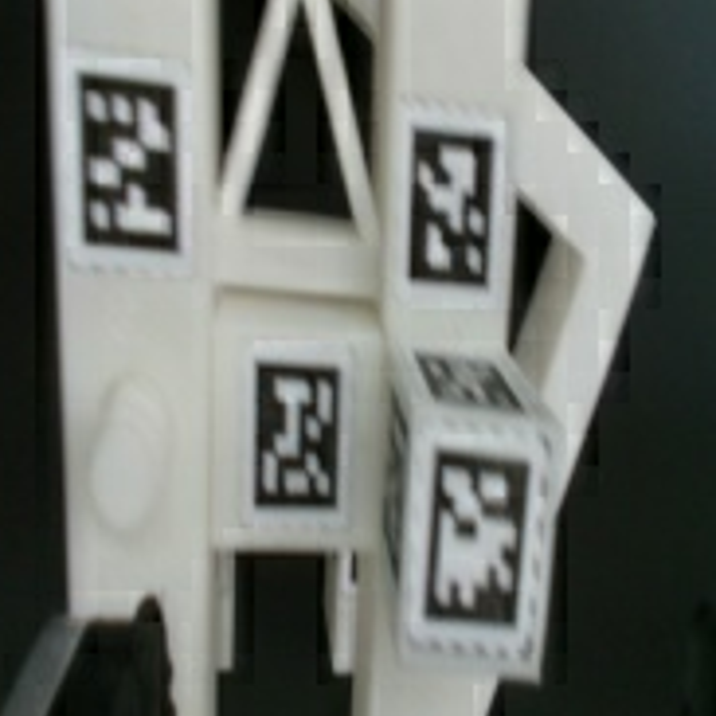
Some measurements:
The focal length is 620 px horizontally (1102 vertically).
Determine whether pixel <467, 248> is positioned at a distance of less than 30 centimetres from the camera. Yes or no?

Yes.

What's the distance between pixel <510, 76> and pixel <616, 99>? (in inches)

5.2

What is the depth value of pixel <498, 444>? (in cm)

11.6

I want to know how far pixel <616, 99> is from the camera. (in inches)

9.6

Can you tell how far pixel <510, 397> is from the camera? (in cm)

12.6

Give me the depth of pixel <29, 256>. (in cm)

22.7

